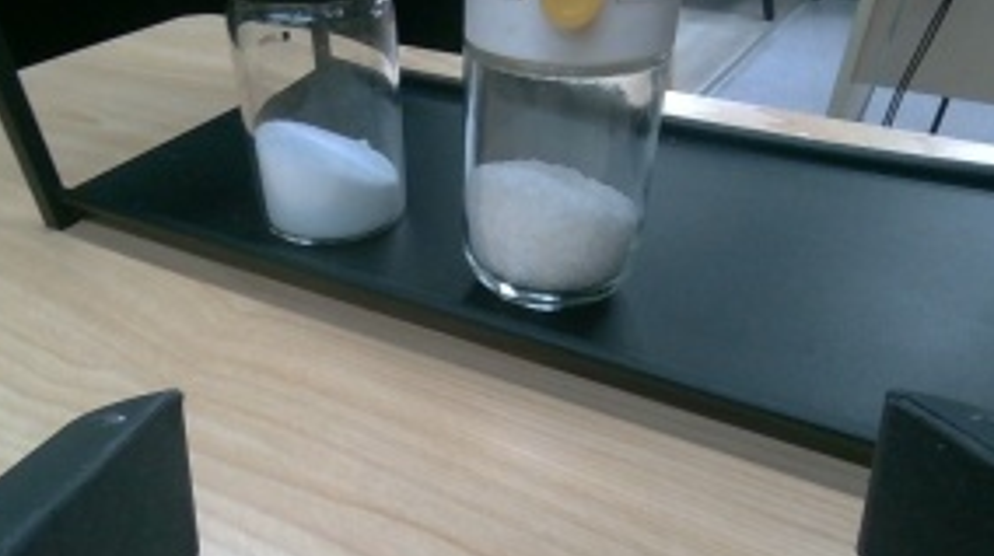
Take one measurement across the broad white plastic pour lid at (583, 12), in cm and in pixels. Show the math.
Physical size ~ 5.5 cm
Edge pixels: (467, 12), (677, 12)
Size in pixels = 677 - 467 = 210 px
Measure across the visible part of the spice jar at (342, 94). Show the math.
Physical size ~ 5.4 cm
Edge pixels: (244, 101), (397, 91)
Size in pixels = sqrt((397 - 244)**2 + (101 - 91)**2) = 153 px
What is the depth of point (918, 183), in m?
0.321
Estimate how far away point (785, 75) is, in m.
2.333
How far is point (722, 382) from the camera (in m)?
0.223
